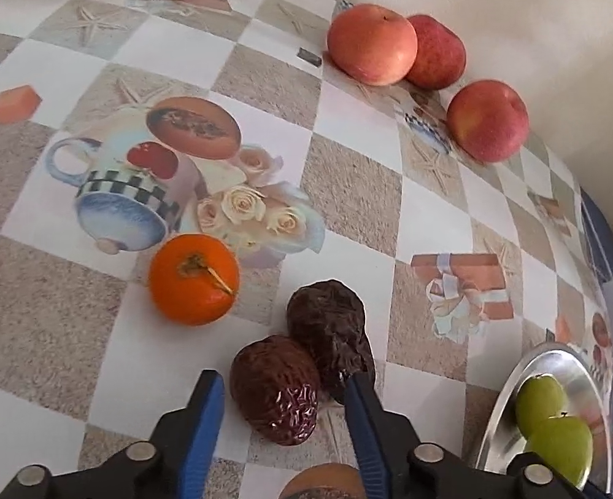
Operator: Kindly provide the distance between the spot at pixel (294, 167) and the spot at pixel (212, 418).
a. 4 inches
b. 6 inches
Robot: b
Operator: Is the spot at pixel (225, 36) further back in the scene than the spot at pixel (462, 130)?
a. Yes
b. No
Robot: b
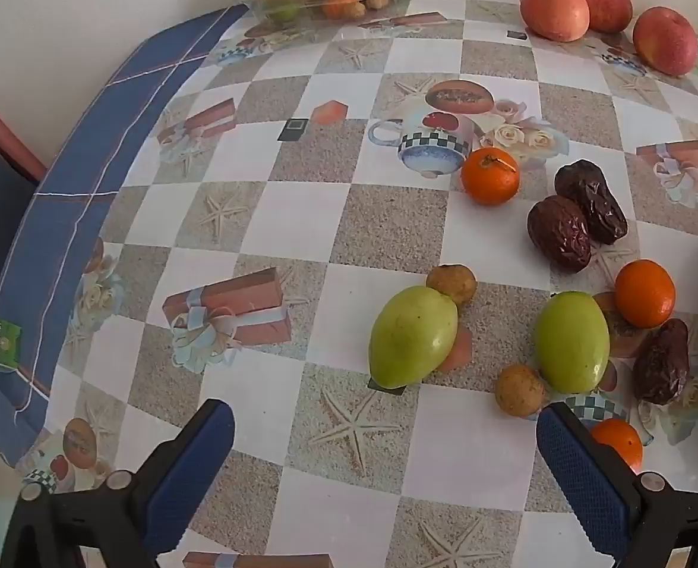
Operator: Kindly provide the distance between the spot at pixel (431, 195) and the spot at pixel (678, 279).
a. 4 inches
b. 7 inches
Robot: b
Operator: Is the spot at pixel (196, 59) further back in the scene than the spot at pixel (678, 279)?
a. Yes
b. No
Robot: a
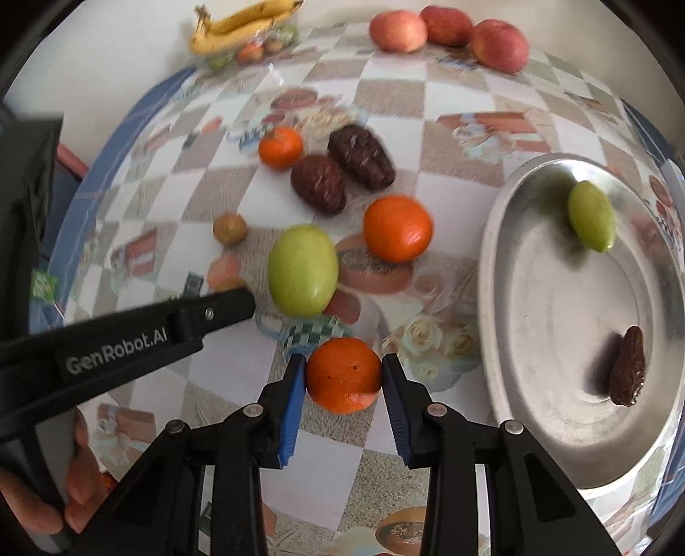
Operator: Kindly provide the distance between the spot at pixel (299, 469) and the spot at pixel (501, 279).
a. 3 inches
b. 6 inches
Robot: b
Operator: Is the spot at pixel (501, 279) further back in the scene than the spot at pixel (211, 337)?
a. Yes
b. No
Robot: b
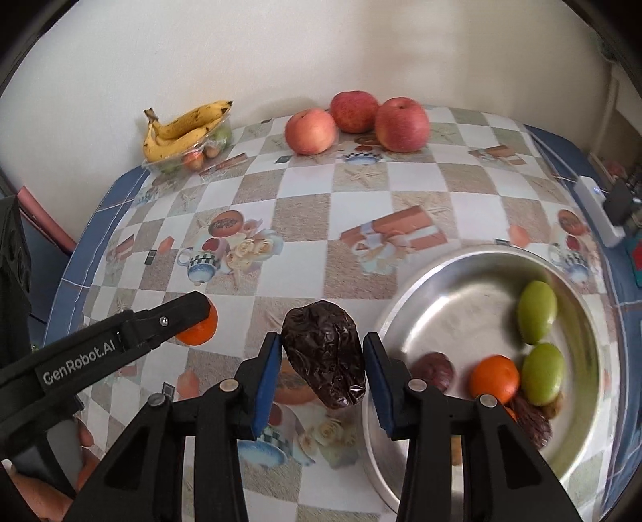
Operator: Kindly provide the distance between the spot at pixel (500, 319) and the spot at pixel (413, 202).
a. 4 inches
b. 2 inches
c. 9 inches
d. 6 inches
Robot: d
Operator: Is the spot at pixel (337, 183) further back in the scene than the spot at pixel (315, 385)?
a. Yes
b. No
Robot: a
